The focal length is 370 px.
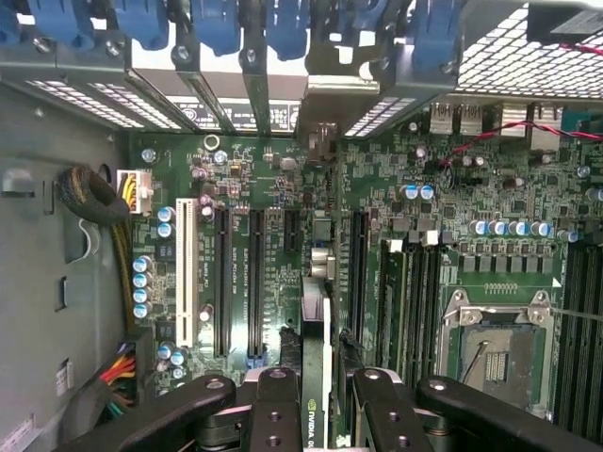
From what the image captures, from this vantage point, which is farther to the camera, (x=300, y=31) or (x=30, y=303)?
(x=30, y=303)

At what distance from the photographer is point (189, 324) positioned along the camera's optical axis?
0.213 meters

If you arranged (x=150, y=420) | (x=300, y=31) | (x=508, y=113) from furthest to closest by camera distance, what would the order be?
(x=508, y=113)
(x=300, y=31)
(x=150, y=420)

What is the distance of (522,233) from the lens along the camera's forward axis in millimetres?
227

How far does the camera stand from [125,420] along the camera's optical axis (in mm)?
82

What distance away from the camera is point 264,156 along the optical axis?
22.2 centimetres

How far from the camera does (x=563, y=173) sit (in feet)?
0.769

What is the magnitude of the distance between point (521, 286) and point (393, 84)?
0.185 metres

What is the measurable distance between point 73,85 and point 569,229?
0.279m

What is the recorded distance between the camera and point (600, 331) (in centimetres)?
24.1

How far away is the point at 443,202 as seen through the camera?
230 millimetres

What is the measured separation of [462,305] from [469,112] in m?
0.118

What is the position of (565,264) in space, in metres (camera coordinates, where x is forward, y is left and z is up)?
(0.240, -0.173, -0.022)

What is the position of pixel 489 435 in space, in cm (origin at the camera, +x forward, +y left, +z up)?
(8.4, -4.3, -4.7)

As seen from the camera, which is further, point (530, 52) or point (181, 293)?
point (181, 293)

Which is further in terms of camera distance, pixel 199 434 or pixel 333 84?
pixel 333 84

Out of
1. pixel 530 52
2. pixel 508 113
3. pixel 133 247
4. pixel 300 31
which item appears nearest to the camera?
pixel 300 31

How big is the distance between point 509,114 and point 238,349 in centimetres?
20.6

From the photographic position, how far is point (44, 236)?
0.493 ft

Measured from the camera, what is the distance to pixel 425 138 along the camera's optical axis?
225 millimetres

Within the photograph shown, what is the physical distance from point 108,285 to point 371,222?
0.516 feet

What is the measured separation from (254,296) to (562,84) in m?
0.194

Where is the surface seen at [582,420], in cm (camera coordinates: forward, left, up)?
(24.6, -18.9, -12.7)
